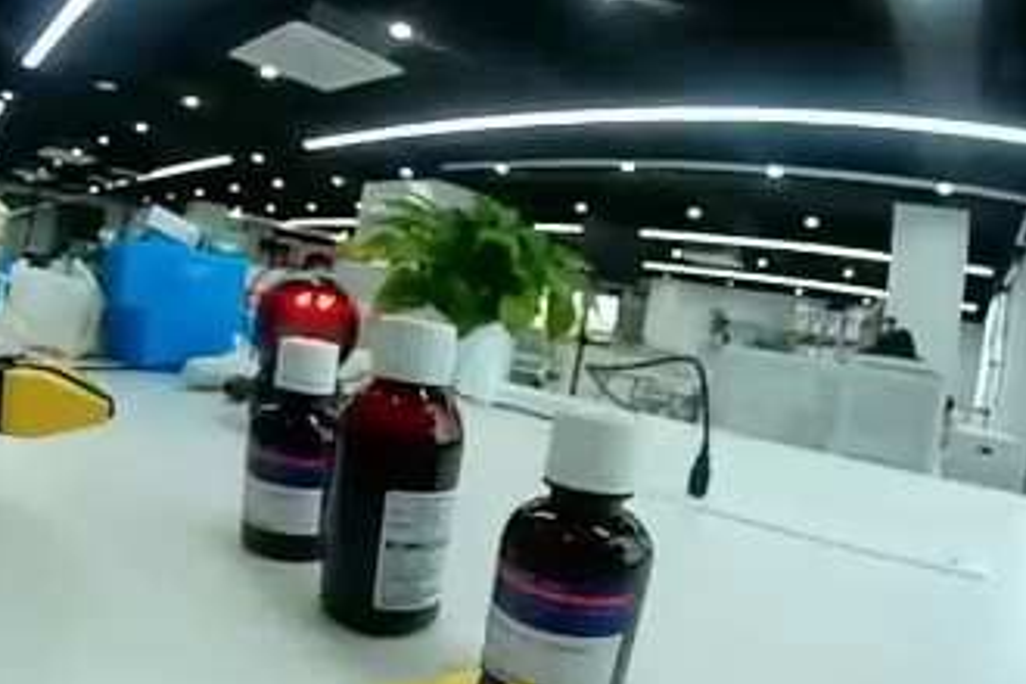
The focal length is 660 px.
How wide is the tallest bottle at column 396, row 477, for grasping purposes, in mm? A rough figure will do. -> Approximately 46 millimeters.
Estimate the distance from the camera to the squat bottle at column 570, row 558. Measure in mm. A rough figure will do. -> About 176 millimeters.
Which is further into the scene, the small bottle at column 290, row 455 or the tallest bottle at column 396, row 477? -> My answer is the small bottle.
